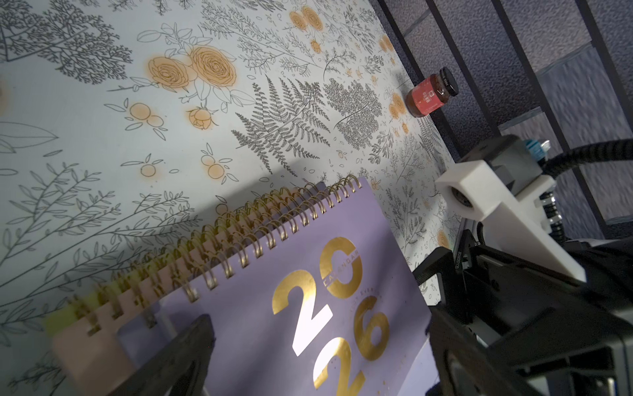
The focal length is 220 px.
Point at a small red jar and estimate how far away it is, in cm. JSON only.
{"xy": [434, 91], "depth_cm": 43.2}
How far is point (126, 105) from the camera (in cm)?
15.4
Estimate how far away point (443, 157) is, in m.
0.533
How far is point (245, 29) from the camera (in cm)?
24.6
